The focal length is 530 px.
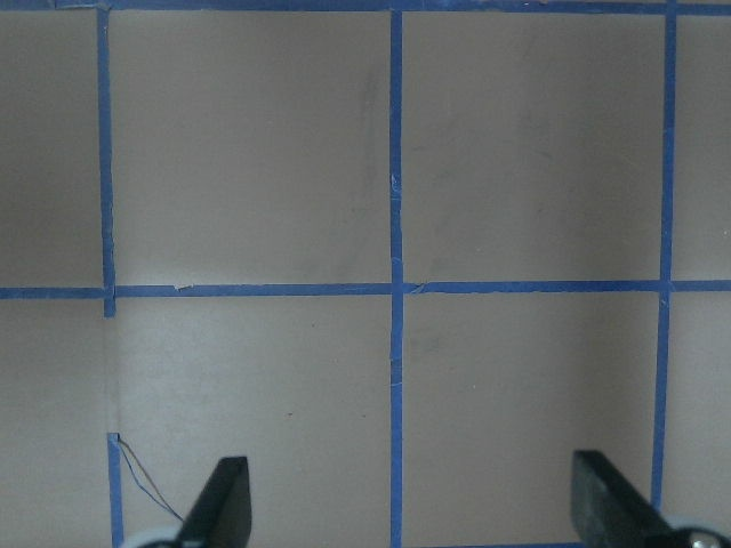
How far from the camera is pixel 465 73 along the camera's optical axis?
449 millimetres

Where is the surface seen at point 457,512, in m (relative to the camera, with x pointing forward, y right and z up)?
(0.479, 0.081, -0.215)

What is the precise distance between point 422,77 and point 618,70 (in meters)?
0.169

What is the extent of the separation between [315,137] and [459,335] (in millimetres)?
211

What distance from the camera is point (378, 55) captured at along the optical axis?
44.5 cm

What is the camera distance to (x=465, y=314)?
465mm

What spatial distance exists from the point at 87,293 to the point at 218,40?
240 millimetres

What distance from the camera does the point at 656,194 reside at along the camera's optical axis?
1.517ft

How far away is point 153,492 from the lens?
0.467 metres

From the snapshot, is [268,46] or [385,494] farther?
[385,494]

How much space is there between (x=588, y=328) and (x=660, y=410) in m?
0.102

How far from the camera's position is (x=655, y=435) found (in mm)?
480

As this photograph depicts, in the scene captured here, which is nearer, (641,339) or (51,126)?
(51,126)

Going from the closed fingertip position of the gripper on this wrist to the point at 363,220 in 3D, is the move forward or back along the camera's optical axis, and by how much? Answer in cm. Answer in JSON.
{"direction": "forward", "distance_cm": 29.5}

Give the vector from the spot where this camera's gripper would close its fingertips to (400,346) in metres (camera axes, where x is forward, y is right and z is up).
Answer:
(0.305, 0.017, -0.006)

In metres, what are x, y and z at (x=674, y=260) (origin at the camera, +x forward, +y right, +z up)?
(0.468, 0.270, 0.012)

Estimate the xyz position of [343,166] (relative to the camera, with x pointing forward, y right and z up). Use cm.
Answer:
(45.1, -2.1, 9.2)

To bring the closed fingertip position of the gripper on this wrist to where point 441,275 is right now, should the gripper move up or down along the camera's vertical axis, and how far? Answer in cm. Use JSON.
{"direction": "up", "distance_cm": 5.6}

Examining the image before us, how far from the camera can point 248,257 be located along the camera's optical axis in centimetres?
45.4

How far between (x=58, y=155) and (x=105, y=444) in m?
0.250

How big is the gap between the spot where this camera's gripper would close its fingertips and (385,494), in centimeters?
34.5

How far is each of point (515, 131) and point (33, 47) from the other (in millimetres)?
408

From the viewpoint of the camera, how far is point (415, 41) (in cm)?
44.5

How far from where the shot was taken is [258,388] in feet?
1.521
